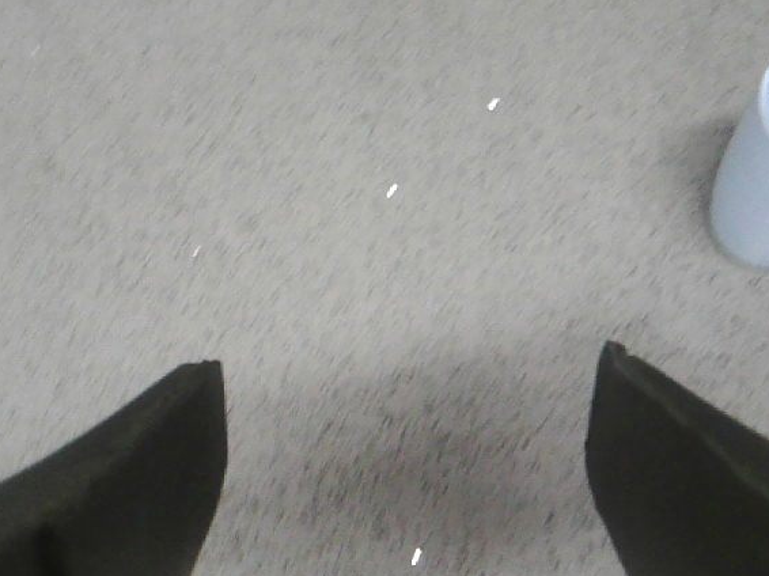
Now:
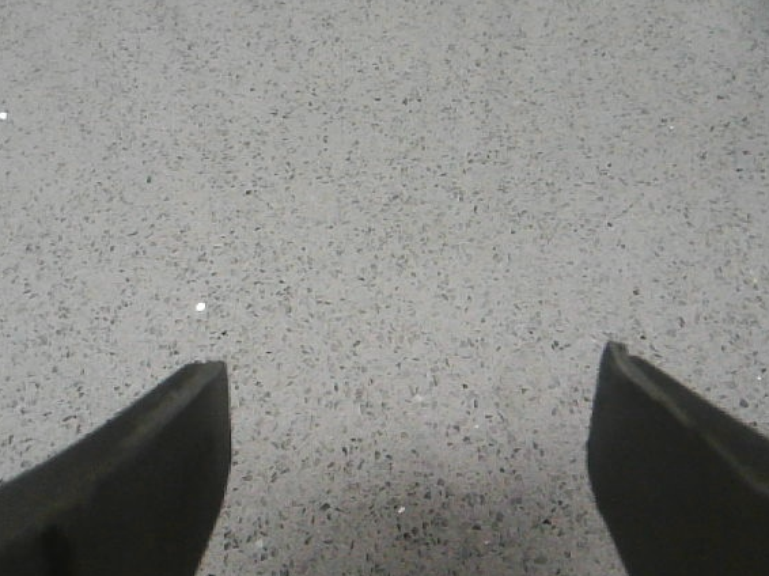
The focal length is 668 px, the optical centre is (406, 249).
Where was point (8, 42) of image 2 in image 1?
out of view
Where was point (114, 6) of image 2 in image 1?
[32, 214]
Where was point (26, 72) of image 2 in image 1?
out of view
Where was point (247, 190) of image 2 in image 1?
hidden
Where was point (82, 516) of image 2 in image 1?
on the gripper
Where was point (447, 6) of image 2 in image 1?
[359, 194]
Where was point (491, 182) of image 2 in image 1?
[407, 405]
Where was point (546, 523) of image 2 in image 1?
out of view
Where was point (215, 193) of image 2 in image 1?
hidden
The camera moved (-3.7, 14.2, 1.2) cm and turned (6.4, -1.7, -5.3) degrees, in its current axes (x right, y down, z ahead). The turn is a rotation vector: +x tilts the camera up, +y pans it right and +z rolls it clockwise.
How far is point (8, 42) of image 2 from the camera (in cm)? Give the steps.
Same point in image 1: out of view, so can't triangulate
Depth by eye ≈ 37.0 cm
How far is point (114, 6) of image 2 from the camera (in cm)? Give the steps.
Same point in image 1: (32, 214)
Lens distortion: small
Without the rotation = (32, 214) rotated by (-6.4, 1.7, 5.3) degrees = (60, 256)
Disparity in y = 256 − 6 = 250 px
Pixels from centre = 256 − 249 = 7 px
Depth = (focal length × move down − pixels from centre × move ahead) ÷ disparity = (668 × 14.2 − 7 × 1.2) ÷ 250 = (9485.6 − 8.4) ÷ 250 = 9477.2 ÷ 250 = 37.9 cm
